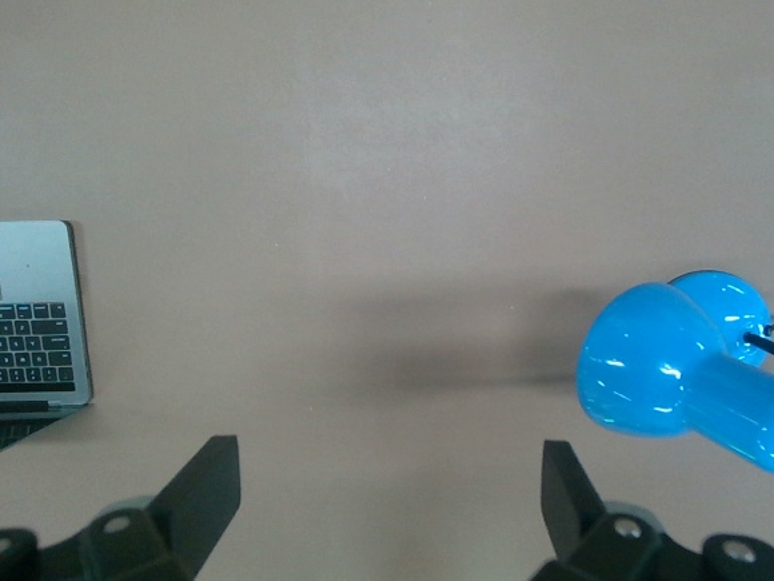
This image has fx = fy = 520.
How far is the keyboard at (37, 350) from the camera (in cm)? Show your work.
Actual span ≈ 10.4 cm
Edges: (37, 302), (37, 390)
Span in the image = 390 - 302 = 88 px
Distance from the camera = focal length · actual span / span in the image = 520 · 10.4 / 88 = 61.5 cm
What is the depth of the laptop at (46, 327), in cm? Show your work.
Actual span ≈ 22.8 cm
Edges: (46, 221), (46, 425)
Span in the image = 425 - 221 = 204 px
Distance from the camera = focal length · actual span / span in the image = 520 · 22.8 / 204 = 58.1 cm
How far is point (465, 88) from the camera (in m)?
0.543
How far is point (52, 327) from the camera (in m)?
0.577
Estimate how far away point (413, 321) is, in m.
0.577
